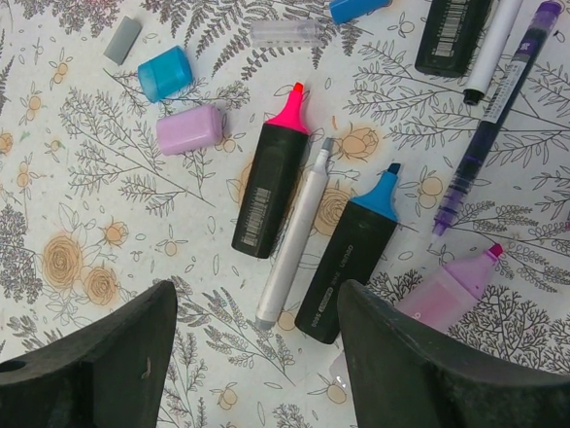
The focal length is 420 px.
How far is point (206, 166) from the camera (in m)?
0.27
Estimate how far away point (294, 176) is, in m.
0.23
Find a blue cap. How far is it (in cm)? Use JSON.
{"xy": [164, 73], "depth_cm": 26.5}
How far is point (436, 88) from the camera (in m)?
0.21
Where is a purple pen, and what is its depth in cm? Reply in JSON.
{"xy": [513, 89], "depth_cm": 19.4}
